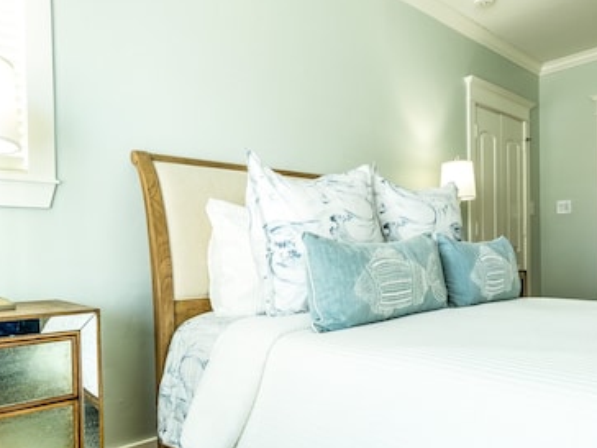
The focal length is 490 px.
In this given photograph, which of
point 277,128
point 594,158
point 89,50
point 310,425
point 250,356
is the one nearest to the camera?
point 310,425

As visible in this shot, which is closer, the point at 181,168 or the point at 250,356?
the point at 250,356

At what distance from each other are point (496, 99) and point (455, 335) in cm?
322

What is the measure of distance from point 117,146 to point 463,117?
2.63m

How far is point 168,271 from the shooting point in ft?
5.64

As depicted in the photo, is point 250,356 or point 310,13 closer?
point 250,356

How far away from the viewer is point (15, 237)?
156cm

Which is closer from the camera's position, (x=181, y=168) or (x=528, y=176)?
(x=181, y=168)

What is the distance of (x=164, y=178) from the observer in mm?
1807

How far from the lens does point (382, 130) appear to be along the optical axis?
9.82 feet

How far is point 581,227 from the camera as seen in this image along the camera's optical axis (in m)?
4.29

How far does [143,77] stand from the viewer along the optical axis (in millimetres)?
1920

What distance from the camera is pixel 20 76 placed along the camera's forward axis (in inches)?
63.7

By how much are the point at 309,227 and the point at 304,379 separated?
566 mm

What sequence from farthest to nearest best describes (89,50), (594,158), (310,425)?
(594,158)
(89,50)
(310,425)

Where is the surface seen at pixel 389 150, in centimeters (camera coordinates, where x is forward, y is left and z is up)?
(303, -54, 43)

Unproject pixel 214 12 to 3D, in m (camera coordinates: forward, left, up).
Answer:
(2.17, 0.37, 0.90)

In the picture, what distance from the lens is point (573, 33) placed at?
393cm

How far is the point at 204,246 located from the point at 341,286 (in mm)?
700

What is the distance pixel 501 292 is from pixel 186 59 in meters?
1.58

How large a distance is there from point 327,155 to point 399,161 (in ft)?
2.17

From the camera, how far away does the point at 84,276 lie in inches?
67.2

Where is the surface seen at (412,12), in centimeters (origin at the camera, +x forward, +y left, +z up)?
(324, -71, 132)
